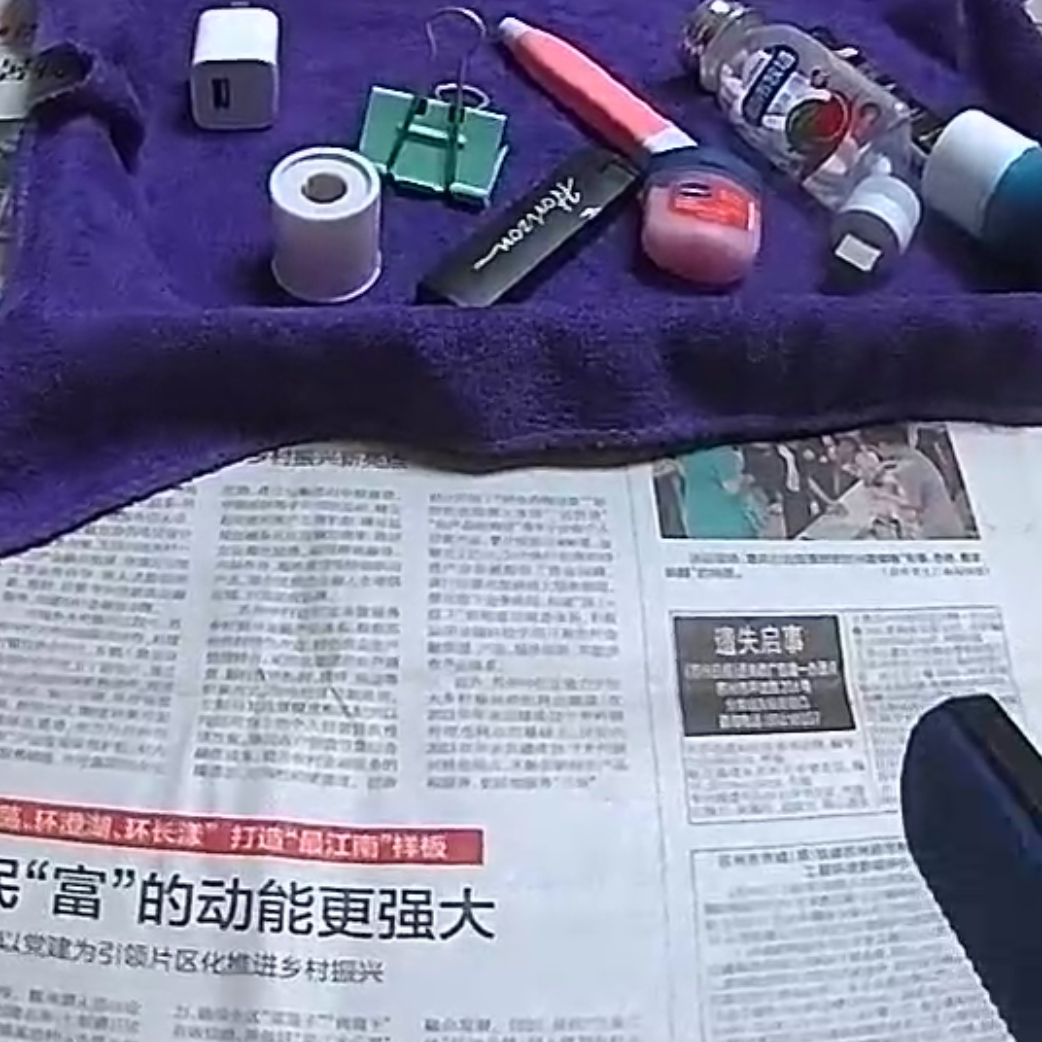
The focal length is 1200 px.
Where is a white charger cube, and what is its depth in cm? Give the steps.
Position in the image: (232, 69)
Opposite edges: (234, 6), (234, 131)
Size in the image = 131 − 6 = 125 px
True size ≈ 4.0 cm
Depth = focal length × true size / size in the image = 1200 × 4.0 / 125 = 38.4 cm
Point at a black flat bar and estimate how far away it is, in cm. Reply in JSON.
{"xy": [537, 228], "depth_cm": 32.6}
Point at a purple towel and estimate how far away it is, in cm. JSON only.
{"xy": [582, 354], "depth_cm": 27.8}
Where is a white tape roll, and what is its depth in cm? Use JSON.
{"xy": [323, 224], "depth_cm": 30.1}
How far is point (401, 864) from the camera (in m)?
0.23
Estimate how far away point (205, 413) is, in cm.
28.2
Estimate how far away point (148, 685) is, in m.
0.25
